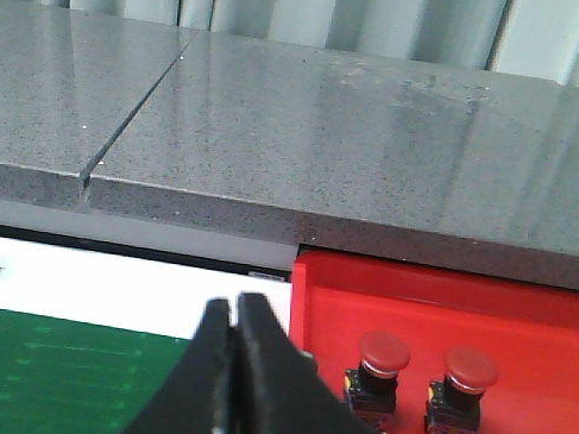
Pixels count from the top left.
how far sideways is the red button located at (384, 352) from the tool tip
No need to be exact. -> That's 11 centimeters to the right.
In gripper-forward terms, how far away is the red button located at (384, 352) from the tips? No need to be exact. -> 26 centimeters or so.
